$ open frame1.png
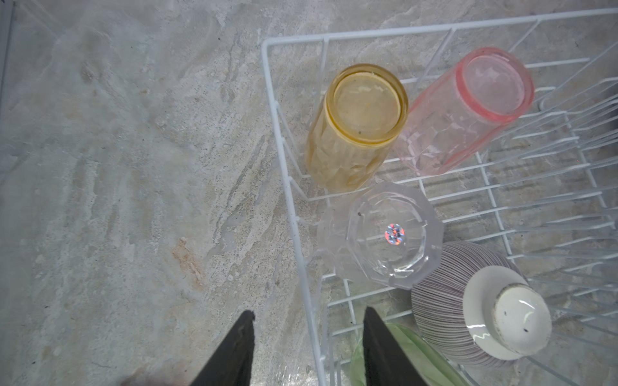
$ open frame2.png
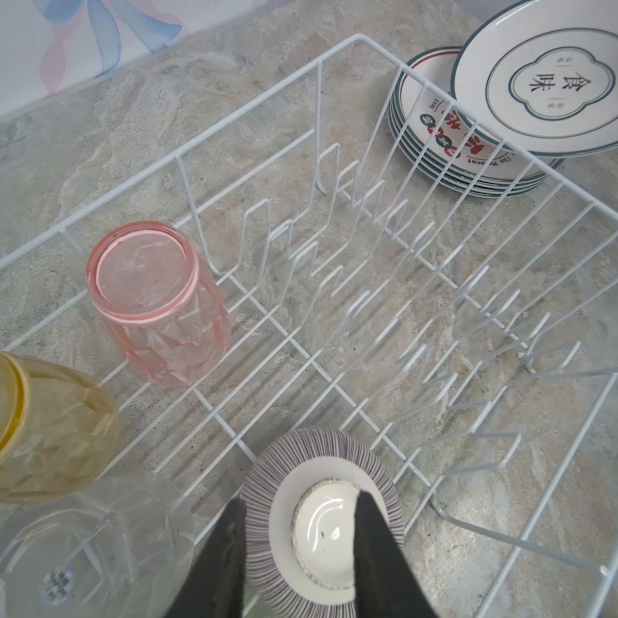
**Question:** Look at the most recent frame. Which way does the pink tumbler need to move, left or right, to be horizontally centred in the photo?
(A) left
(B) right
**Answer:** (B) right

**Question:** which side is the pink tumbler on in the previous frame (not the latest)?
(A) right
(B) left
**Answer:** (A) right

